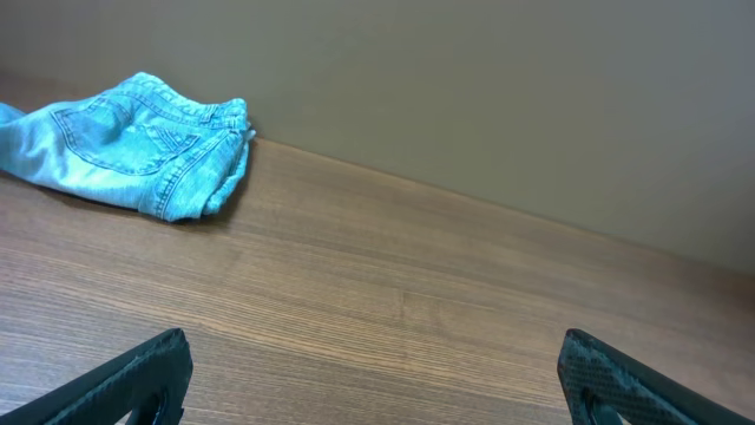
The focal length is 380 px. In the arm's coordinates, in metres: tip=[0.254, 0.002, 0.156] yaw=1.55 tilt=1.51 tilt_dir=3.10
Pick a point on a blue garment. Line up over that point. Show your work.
Blue garment: pixel (135, 148)
Spot straight below the gripper: below the image
Error right in the image ≈ -0.239 m
Error up in the image ≈ 0.339 m
Image right, in the arm's axes = (cos(yaw), sin(yaw)) = (cos(1.55), sin(1.55)) = (0.021, 1.000)
Image up, in the arm's axes = (-sin(yaw), cos(yaw)) = (-1.000, 0.021)
Move = error right · image right + error up · image up = -0.239 · (0.021, 1.000) + 0.339 · (-1.000, 0.021) = (-0.344, -0.232) m
Goal = tip + move = (0.254, 0.002) + (-0.344, -0.232) = (-0.090, -0.230) m
Length of the move = √((-0.344)² + (-0.232)²) = 0.415 m
Lined up before moving (within 0.02 m)? 0.415 ≥ 0.02, so no
